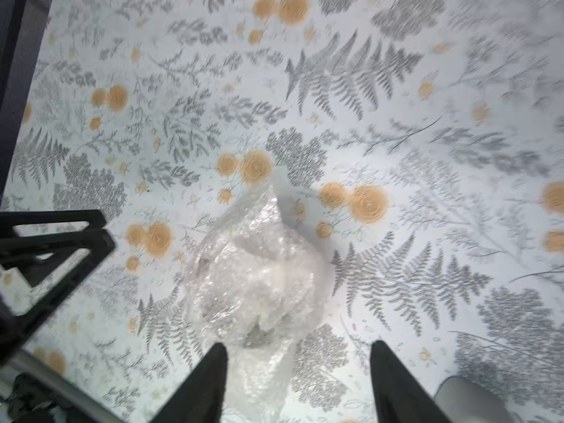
direct distance the point at <264, 154>–the wrap located at <256, 283> (millimeters): 152
lens-to-wrap located at <256, 283> distance (millimeters): 238
more distant of the point at <339, 73> / the point at <241, 290>: point at <339, 73>
depth reading for the point at <428, 362> (millimeters): 242
depth margin the point at <42, 384> over the point at <511, 127> (millimeters): 167
